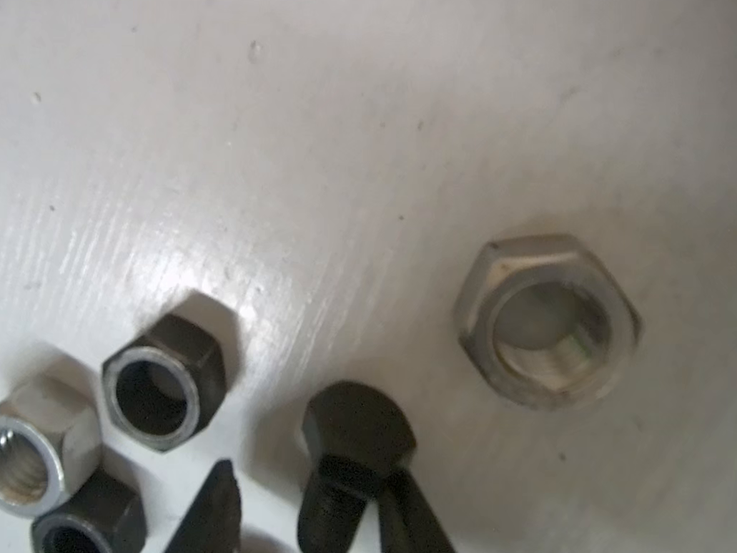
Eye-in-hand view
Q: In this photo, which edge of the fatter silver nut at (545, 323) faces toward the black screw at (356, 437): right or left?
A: left
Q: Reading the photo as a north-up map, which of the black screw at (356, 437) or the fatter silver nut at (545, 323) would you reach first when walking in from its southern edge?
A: the black screw
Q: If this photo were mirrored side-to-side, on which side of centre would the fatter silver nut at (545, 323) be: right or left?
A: left
